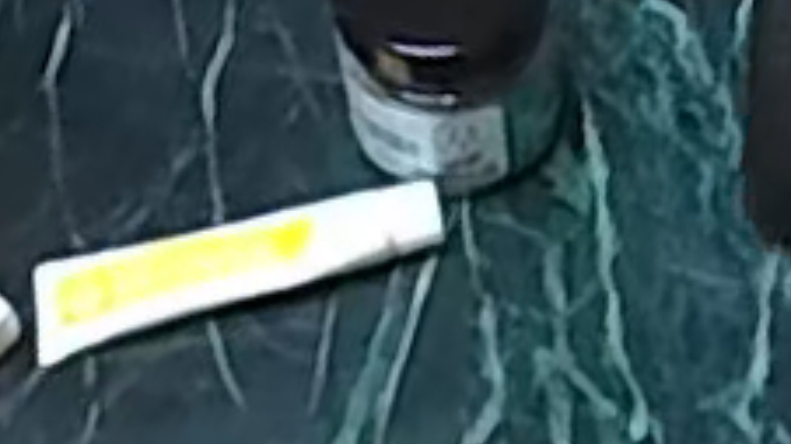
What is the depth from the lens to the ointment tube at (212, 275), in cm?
60.1
